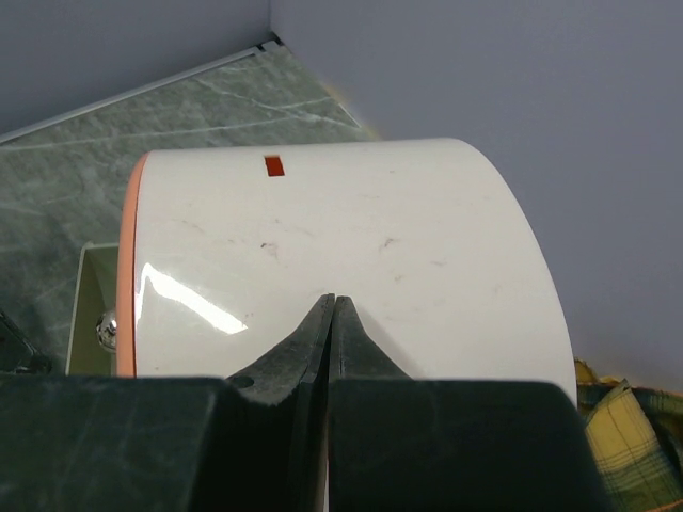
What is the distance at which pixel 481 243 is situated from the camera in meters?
0.18

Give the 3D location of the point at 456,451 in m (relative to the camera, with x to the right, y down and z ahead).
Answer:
(0.008, 0.014, 0.030)

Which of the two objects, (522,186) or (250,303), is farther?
(522,186)

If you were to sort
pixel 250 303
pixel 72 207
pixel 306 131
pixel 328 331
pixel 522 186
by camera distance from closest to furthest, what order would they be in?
pixel 328 331 → pixel 250 303 → pixel 522 186 → pixel 72 207 → pixel 306 131

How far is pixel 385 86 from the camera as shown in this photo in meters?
0.48

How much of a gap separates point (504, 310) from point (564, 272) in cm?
27.7

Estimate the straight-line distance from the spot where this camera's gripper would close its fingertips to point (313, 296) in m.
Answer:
0.01

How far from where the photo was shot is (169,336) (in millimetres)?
142

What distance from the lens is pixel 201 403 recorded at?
32 millimetres

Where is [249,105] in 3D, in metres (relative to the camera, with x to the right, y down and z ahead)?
(-0.127, -0.188, 0.528)

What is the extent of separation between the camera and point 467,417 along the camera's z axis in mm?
31

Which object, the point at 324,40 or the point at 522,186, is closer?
the point at 522,186

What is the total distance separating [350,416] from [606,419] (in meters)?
0.40

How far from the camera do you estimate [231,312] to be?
149mm

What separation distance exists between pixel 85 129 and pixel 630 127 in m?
0.54

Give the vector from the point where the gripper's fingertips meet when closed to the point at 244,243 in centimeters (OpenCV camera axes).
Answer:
(-3.5, -2.2, 1.3)

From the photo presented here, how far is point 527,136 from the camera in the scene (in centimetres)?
36.2

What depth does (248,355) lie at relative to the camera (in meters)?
0.14

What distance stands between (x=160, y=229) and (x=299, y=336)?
0.286 ft

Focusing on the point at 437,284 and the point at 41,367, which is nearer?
the point at 437,284

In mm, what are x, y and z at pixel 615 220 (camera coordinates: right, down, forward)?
(213, -27, 333)

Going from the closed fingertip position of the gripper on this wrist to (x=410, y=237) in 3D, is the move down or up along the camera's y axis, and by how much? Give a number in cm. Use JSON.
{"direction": "up", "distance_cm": 2.5}

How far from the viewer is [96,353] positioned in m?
0.31

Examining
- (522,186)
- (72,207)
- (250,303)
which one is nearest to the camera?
(250,303)

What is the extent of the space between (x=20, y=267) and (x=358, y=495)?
48.3 centimetres

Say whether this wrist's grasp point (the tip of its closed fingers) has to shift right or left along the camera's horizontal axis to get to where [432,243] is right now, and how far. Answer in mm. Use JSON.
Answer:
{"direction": "right", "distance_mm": 39}

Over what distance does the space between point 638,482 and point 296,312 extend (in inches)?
13.83
